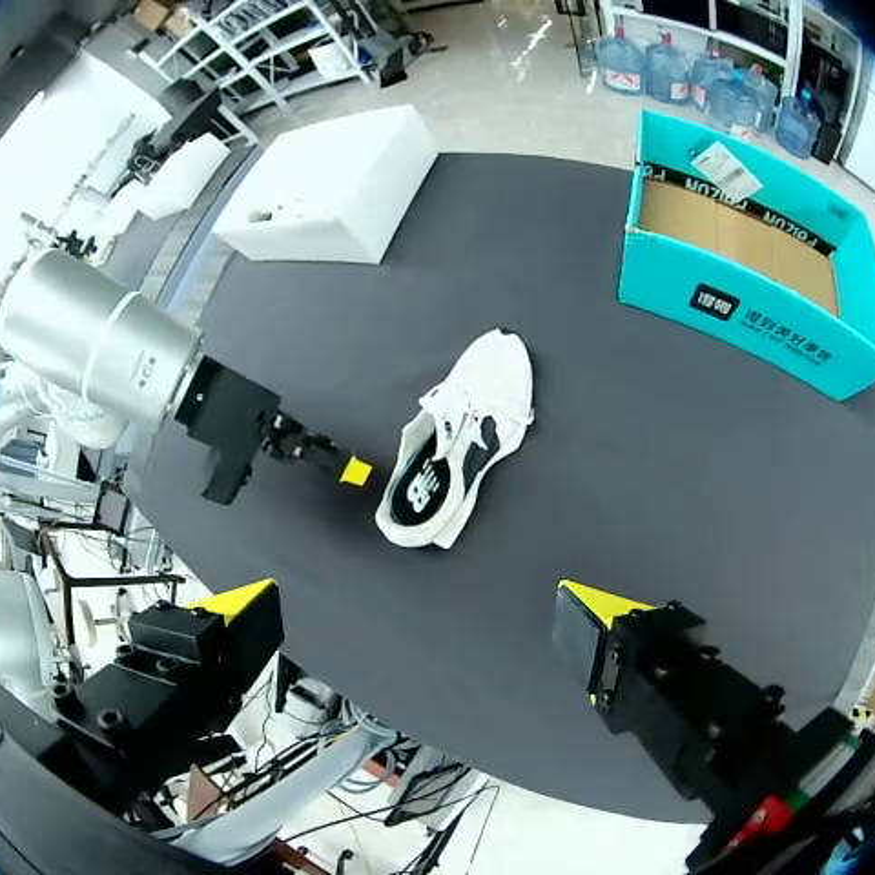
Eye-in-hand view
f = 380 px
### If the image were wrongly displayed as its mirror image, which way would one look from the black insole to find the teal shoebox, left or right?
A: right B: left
B

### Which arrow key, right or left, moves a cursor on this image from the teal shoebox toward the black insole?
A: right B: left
B

